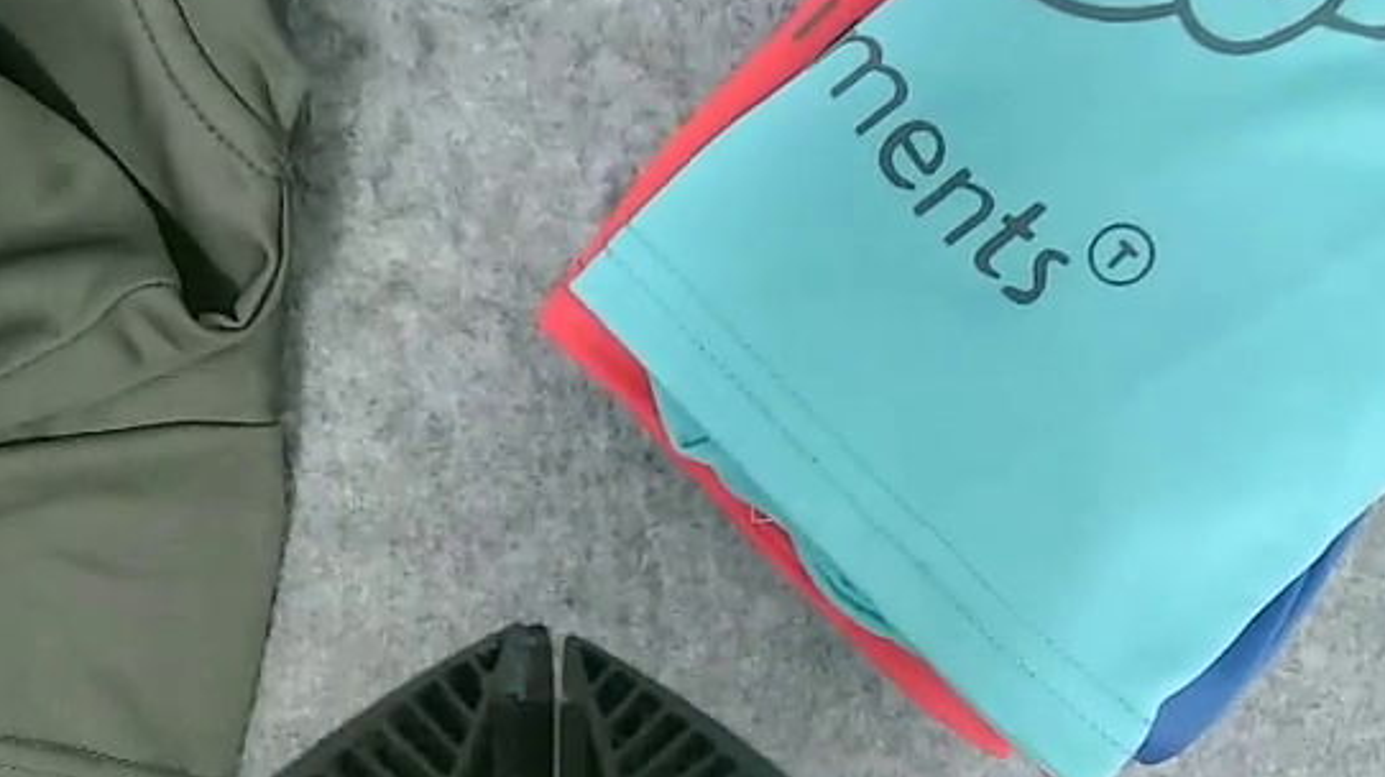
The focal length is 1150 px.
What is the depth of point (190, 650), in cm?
26.4
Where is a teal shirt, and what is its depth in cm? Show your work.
Position in the image: (1036, 300)
Opposite edges: (883, 6), (1382, 494)
Size in the image = √((1382 − 883)² + (494 − 6)²) = 698 px
Actual size ≈ 12.7 cm
Distance = focal length × actual size ÷ size in the image = 1150 × 12.7 ÷ 698 = 20.9 cm
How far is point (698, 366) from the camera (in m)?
0.216
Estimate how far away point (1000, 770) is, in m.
0.288
